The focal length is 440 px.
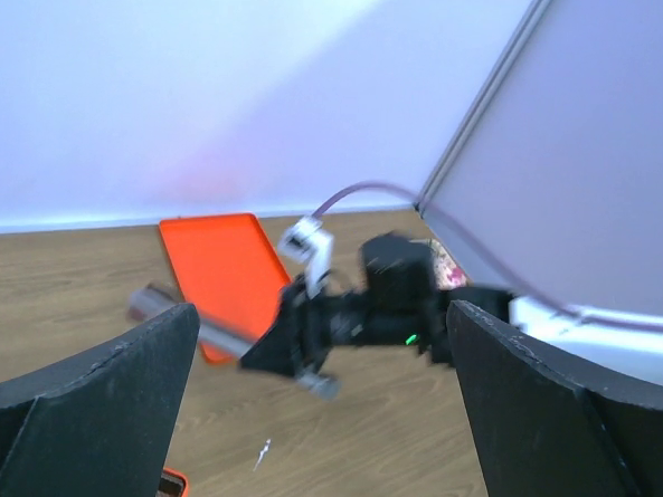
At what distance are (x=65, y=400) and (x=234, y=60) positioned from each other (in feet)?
2.328

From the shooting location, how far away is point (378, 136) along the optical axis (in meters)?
0.969

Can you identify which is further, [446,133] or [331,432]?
[446,133]

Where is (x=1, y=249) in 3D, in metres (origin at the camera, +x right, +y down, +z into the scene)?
(-0.522, 0.002, 0.677)

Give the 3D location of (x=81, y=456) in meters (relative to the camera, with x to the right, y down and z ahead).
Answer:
(-0.046, 0.038, 0.077)

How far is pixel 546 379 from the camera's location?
8.3 centimetres

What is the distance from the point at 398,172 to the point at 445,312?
713mm

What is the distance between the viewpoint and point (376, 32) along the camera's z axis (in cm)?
78.0

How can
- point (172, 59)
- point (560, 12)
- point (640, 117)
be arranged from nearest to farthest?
point (172, 59), point (640, 117), point (560, 12)

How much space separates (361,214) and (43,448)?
1026mm

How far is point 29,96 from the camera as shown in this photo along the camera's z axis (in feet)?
1.953

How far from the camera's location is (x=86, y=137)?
0.672 metres

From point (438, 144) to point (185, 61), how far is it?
64.8cm

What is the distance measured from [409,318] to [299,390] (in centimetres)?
31.6

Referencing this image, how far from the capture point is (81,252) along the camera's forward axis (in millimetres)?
723

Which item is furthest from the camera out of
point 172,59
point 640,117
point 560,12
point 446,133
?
point 446,133

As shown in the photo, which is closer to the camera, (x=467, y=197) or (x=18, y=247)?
(x=18, y=247)

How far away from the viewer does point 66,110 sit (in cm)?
63.0

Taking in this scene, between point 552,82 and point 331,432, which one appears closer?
point 331,432

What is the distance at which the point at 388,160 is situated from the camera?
1.046 meters

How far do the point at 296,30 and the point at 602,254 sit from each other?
0.700 meters

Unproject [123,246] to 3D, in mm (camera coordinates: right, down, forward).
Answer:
(-367, -4, 763)

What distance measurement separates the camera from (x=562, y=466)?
78 mm
